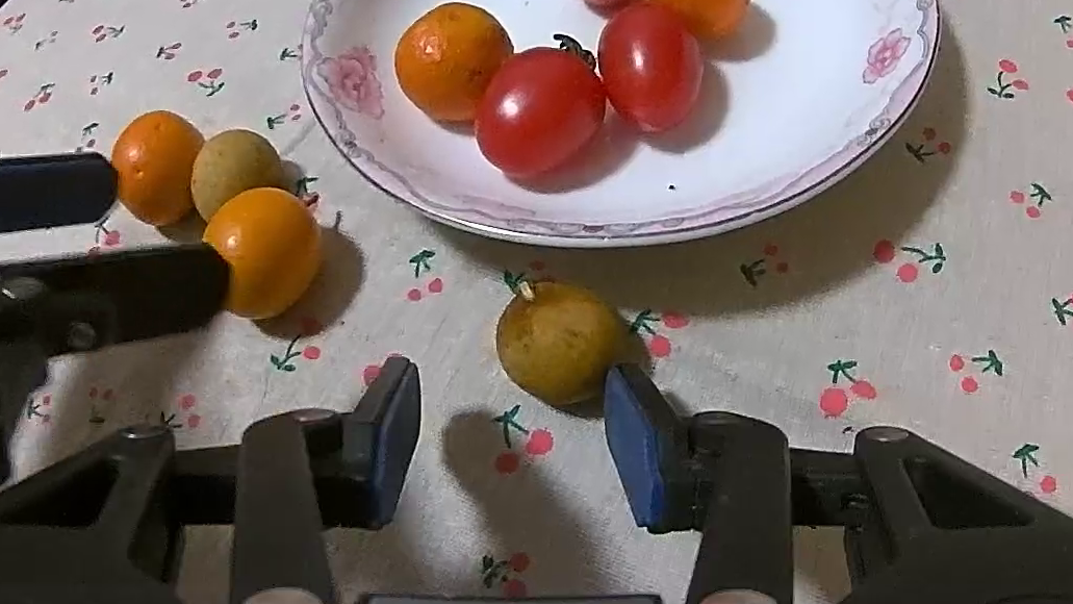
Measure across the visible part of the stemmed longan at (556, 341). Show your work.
Physical size ≈ 2.6 cm
Edges: (525, 390), (590, 291)
Apparent size = √((590 − 525)² + (390 − 291)²) = 118 px
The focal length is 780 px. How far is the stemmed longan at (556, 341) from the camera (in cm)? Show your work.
Distance from the camera = focal length × physical size ÷ apparent size = 780 × 2.6 ÷ 118 = 17.2 cm
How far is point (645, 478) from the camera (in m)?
0.103
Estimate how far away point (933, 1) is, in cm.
18.1
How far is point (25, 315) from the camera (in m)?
0.110
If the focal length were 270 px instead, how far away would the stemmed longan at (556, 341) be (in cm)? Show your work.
Distance from the camera = focal length × physical size ÷ apparent size = 270 × 2.6 ÷ 118 = 5.9 cm
